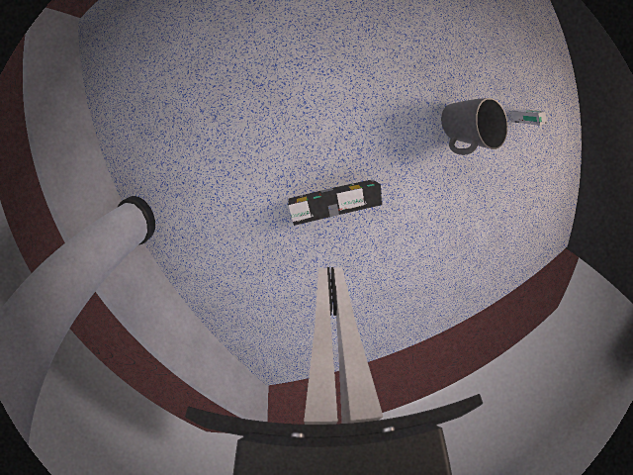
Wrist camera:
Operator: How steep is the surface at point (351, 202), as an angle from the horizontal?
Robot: 0 deg.
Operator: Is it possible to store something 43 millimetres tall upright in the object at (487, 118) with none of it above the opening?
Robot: Yep.
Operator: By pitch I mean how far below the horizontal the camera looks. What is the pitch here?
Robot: 63 deg.
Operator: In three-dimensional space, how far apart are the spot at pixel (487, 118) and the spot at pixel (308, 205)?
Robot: 331 millimetres.
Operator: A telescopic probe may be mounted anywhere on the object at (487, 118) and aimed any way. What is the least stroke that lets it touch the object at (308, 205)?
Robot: 135 millimetres.
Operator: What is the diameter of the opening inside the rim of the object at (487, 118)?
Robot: 73 millimetres.
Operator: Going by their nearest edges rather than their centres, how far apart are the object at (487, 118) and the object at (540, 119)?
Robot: 137 millimetres.
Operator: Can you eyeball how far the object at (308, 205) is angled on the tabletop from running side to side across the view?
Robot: 12 deg.
